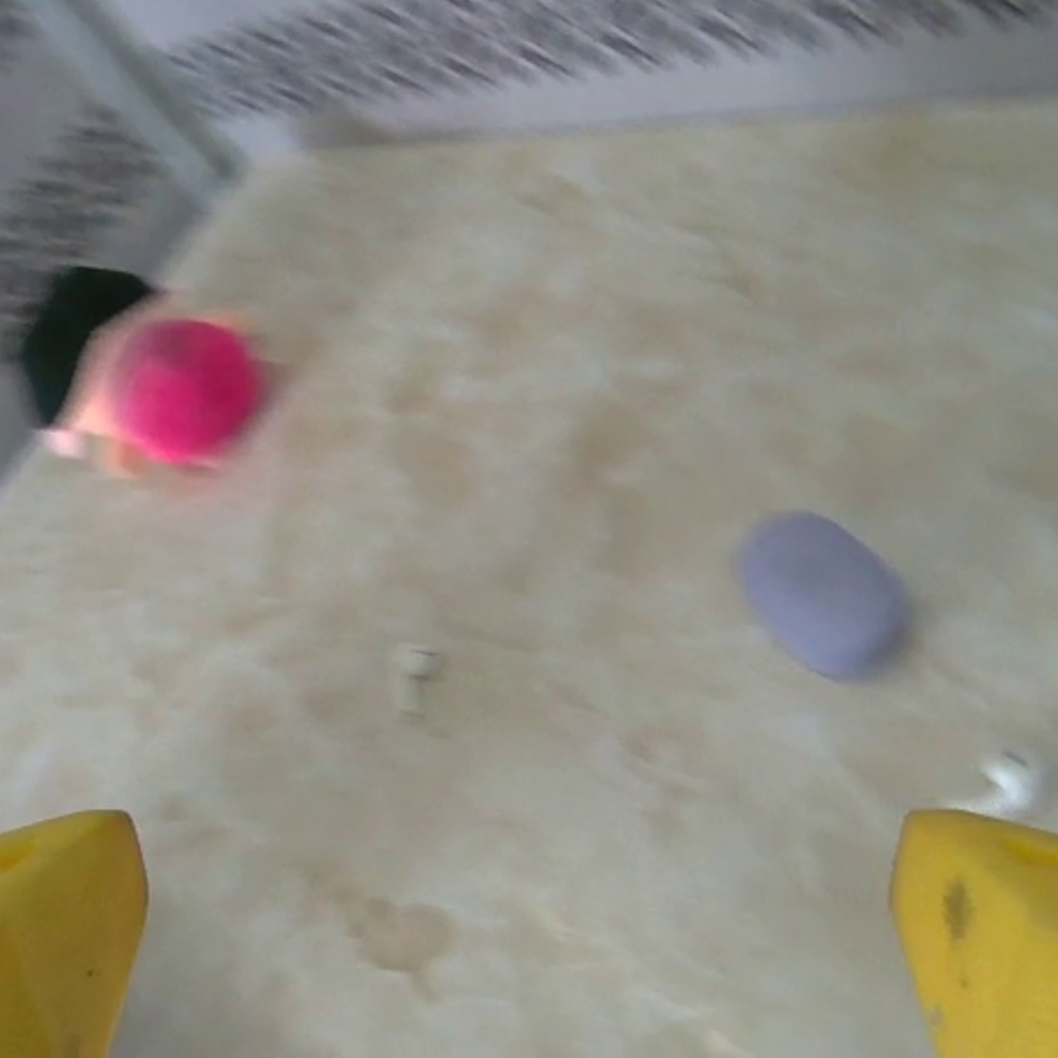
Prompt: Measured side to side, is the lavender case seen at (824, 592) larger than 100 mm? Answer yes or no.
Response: No.

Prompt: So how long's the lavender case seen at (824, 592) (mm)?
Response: 61 mm.

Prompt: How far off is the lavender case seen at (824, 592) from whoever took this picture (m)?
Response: 0.290 m.

